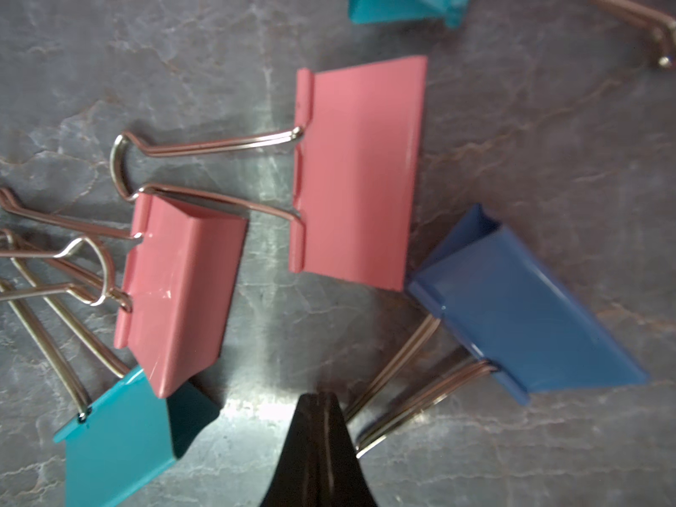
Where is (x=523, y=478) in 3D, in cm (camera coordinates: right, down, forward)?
(6.4, 7.4, 10.7)

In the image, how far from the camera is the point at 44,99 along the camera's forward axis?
0.09 meters

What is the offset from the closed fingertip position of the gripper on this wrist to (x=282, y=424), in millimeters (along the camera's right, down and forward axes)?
(-14, 10, 11)

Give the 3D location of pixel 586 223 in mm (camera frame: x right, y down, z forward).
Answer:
(74, -9, 92)

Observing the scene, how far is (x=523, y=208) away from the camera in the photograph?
92 mm

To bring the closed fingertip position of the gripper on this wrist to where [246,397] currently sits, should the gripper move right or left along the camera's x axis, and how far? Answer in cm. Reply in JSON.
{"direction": "left", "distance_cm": 2.7}

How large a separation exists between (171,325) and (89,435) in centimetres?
6.0

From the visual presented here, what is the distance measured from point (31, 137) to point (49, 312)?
0.199 ft

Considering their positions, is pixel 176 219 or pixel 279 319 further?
pixel 279 319

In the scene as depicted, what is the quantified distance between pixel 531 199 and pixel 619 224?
0.03 metres

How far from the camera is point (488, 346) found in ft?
0.28

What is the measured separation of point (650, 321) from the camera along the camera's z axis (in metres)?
0.10

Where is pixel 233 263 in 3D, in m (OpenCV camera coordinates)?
(-0.035, 0.003, 0.093)

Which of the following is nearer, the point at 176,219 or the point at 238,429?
the point at 176,219

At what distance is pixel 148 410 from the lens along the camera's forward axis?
0.294ft

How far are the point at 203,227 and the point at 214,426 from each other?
0.08 metres

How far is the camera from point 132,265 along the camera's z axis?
87 mm

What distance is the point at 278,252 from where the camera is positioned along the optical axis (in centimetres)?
9.6

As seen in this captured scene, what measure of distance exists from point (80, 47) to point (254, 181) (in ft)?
0.23

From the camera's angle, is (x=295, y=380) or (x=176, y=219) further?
(x=295, y=380)

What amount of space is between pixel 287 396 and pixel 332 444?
0.04m

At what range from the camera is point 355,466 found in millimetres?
67

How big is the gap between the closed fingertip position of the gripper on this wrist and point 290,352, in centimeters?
2.0

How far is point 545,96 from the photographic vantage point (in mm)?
87

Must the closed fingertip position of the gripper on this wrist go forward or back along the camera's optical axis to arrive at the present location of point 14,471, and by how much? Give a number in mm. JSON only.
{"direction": "forward", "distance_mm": 18}
